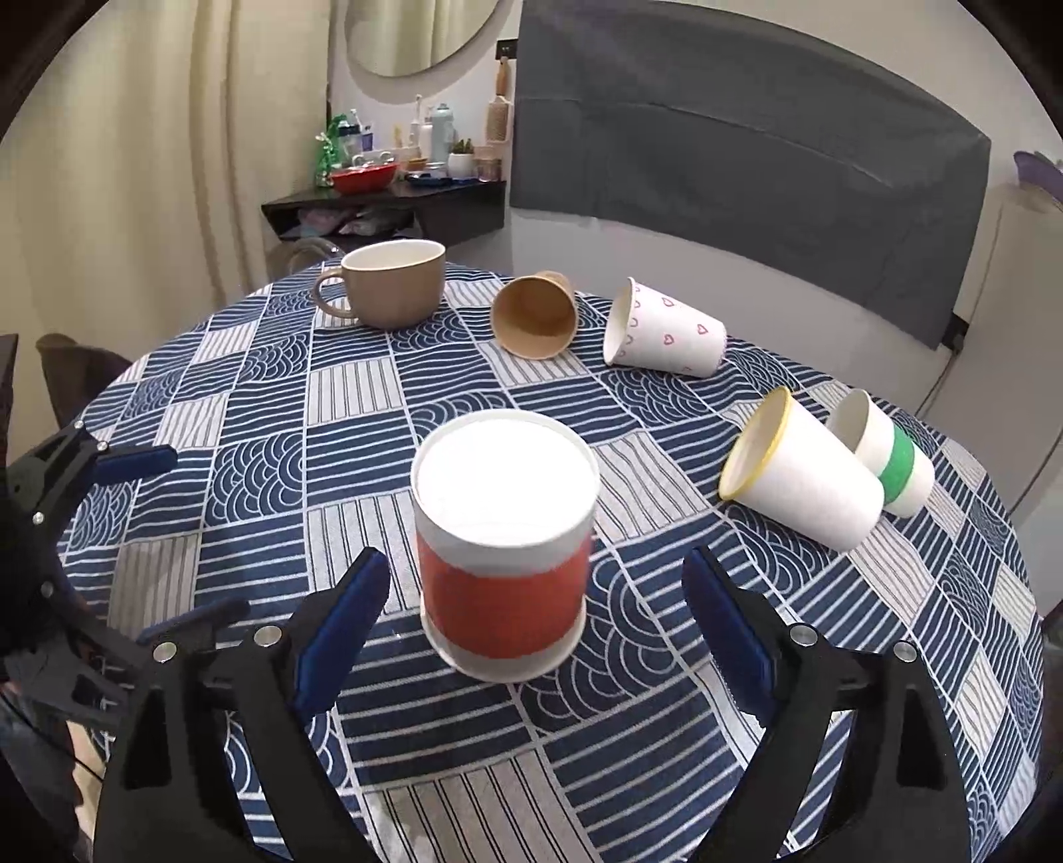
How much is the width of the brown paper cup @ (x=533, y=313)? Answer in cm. 7.0
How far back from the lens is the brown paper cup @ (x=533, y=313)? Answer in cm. 33.7
